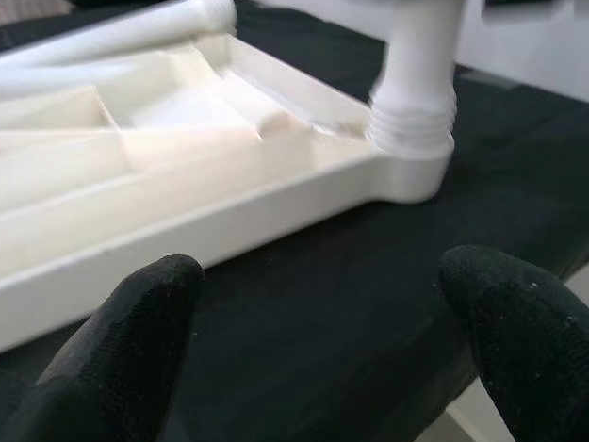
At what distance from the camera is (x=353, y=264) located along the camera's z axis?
0.244 m

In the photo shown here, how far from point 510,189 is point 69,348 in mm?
319

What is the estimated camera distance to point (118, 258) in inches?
7.98

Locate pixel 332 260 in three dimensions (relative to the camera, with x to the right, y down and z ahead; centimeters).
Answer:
(2.4, 2.5, 24.6)

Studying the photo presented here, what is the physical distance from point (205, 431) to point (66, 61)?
389mm

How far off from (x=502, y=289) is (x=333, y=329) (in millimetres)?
142

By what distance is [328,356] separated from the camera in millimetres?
196

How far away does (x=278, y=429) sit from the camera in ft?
0.575

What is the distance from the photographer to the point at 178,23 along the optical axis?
446 millimetres

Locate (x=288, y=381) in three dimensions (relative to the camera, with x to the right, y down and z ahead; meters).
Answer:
(-0.003, 0.078, 0.186)

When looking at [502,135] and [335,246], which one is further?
[502,135]

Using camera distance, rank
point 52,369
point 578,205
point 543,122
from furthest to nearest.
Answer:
point 543,122 → point 578,205 → point 52,369

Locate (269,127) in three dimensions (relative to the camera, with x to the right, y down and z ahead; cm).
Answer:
(-1.8, -7.1, 29.2)

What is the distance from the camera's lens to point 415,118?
251 mm

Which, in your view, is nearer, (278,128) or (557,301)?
(557,301)

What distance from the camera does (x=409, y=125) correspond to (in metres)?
0.254

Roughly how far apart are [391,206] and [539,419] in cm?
22.5

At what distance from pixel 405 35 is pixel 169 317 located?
0.221 metres

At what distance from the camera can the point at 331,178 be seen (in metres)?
0.255

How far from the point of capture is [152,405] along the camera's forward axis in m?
0.068

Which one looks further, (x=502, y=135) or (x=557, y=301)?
(x=502, y=135)

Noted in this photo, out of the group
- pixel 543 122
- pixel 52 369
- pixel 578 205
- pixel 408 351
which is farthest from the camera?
pixel 543 122
